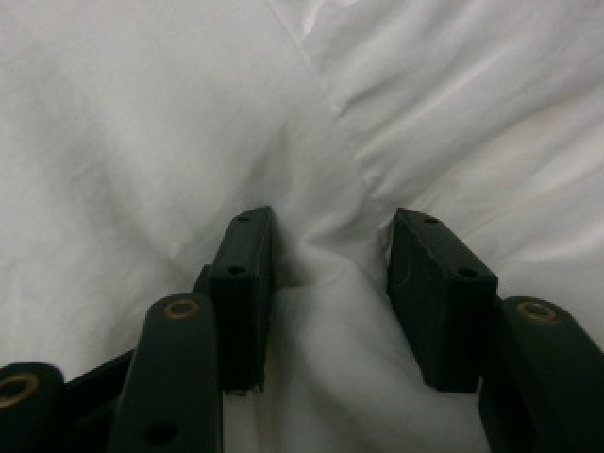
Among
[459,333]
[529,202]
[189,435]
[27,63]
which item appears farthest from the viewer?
[27,63]

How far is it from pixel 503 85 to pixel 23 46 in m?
0.179

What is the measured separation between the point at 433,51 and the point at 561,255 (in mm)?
76

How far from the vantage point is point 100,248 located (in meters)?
0.126

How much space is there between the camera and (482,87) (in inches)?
4.70

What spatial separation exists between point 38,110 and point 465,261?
0.163 metres

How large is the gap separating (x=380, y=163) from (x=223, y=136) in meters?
0.049

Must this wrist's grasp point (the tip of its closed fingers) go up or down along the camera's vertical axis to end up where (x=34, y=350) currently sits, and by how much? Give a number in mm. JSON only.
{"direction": "down", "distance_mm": 30}

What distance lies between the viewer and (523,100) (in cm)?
11.9

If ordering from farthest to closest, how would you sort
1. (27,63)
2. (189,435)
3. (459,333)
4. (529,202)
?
1. (27,63)
2. (529,202)
3. (459,333)
4. (189,435)

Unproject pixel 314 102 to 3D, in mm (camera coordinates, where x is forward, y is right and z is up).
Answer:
(127, 4, 38)

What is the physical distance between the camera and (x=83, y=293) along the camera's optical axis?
0.396 feet

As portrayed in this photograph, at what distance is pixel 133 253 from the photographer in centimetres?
12.6

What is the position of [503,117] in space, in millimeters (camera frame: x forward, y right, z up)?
(119, 58, 31)

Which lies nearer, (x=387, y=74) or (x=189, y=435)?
(x=189, y=435)

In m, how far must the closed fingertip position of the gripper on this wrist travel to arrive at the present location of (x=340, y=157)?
0.029

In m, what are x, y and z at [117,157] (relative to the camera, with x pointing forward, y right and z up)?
(0.134, -0.061, 0.023)

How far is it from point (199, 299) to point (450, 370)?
0.048 meters

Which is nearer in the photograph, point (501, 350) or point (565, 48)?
point (501, 350)

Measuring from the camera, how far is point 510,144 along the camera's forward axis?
120mm

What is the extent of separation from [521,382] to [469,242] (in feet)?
0.210

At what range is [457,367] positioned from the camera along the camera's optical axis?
0.076m

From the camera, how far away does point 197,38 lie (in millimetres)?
149

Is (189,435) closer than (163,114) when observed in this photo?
Yes

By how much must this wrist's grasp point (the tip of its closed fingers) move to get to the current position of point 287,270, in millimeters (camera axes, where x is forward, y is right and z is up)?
(6, -10, -6)

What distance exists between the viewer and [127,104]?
14.8 cm

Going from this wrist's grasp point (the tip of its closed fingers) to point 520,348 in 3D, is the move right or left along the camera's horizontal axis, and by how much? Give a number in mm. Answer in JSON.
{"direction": "right", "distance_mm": 27}
